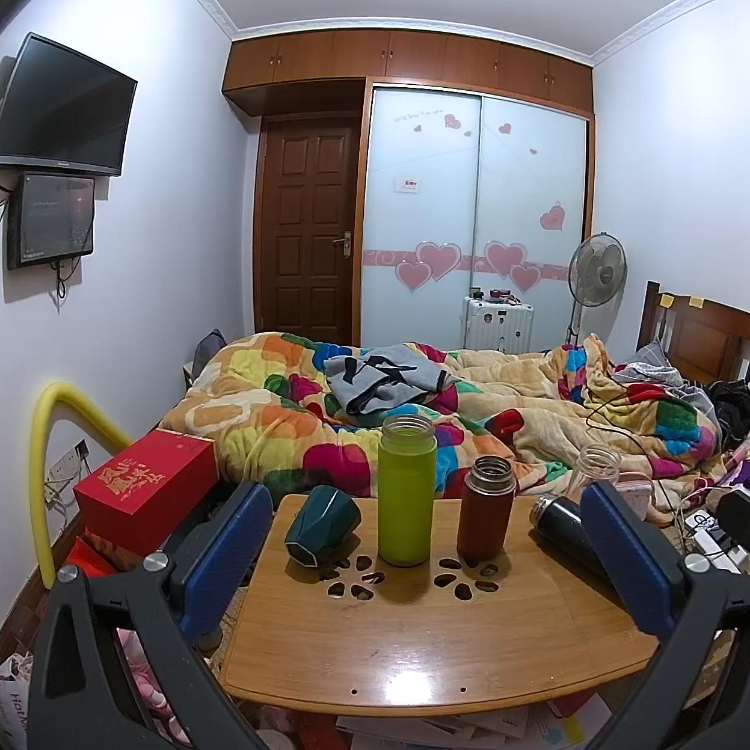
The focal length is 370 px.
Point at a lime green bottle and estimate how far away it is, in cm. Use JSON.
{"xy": [407, 447], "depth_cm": 36.0}
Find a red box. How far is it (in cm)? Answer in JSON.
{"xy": [136, 498], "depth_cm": 41.0}
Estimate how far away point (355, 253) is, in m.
2.21
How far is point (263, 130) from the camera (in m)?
2.33
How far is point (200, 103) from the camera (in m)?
1.45
